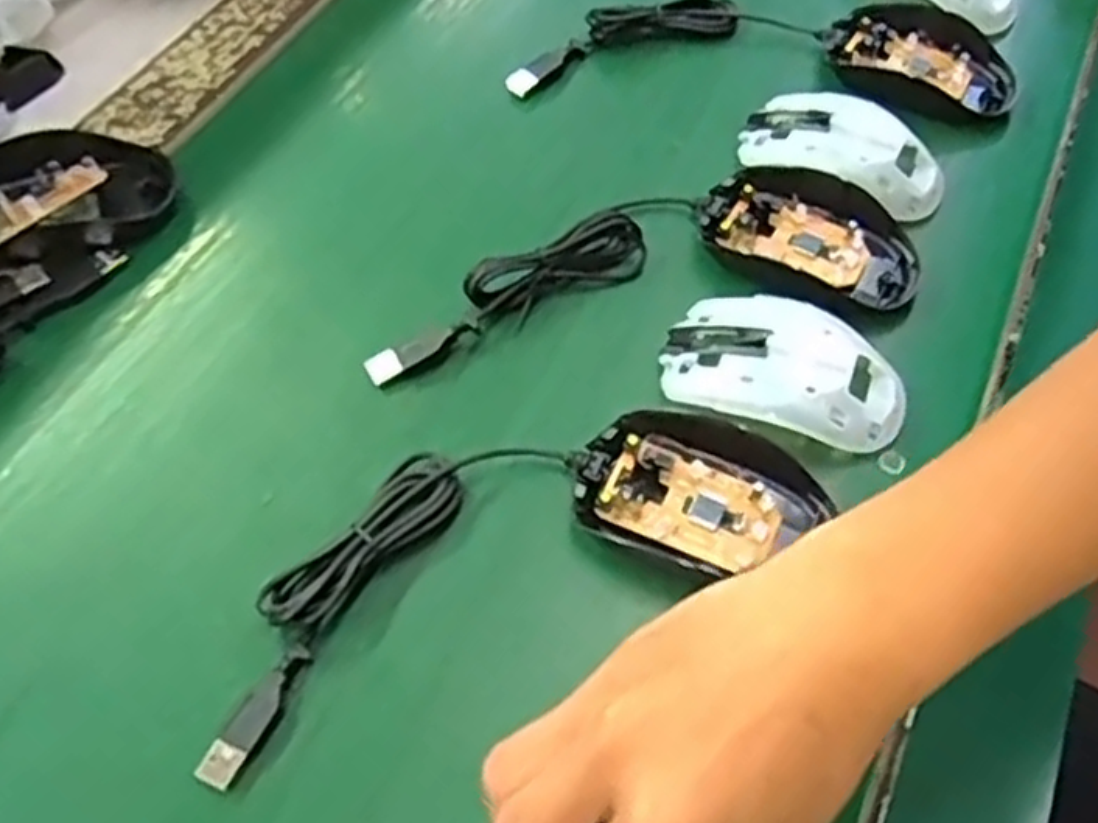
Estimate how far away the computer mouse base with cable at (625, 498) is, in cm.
38.2
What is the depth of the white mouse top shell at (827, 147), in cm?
50.6
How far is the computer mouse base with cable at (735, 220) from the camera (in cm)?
46.6
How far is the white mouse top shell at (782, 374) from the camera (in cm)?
42.8
